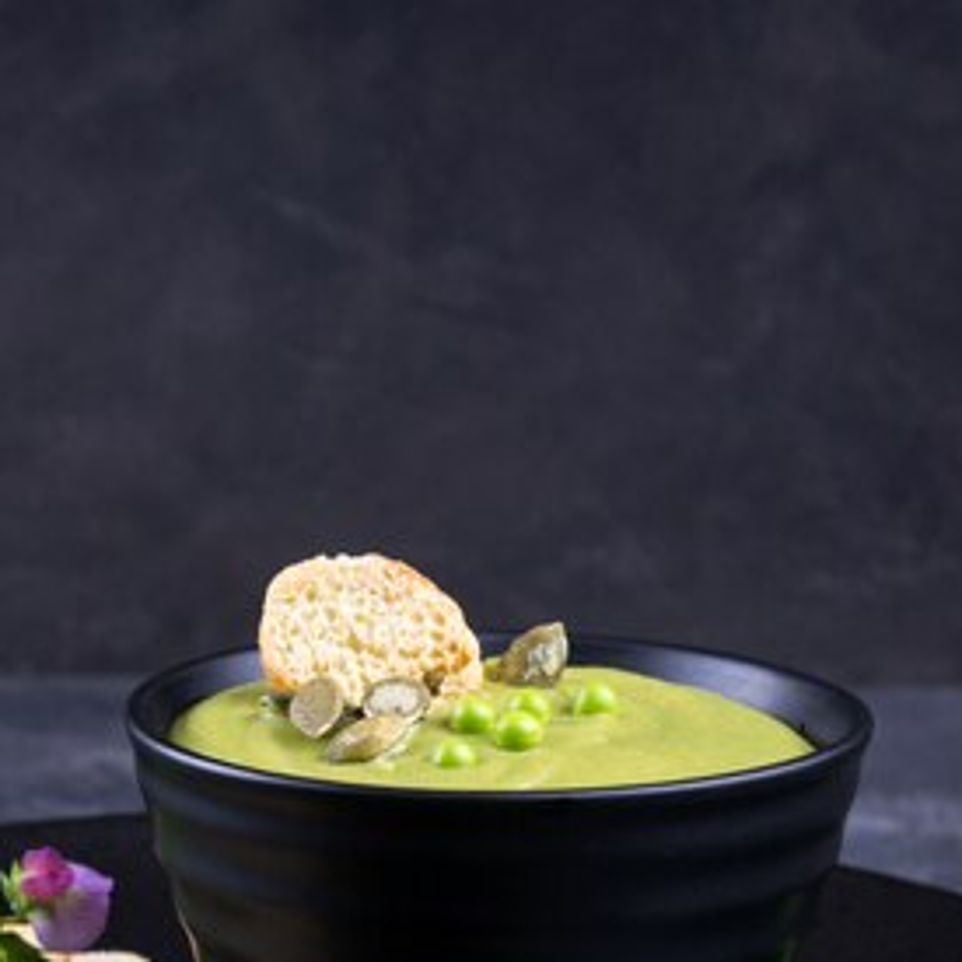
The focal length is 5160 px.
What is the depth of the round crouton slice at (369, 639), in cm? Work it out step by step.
Edges: (257, 640), (478, 641)
Real size: about 3.7 cm
Size in pixels = sqrt((478 - 257)^2 + (641 - 640)^2) = 221 px
Depth = focal length * real size / size in pixels = 5160 * 3.7 / 221 = 86.4 cm
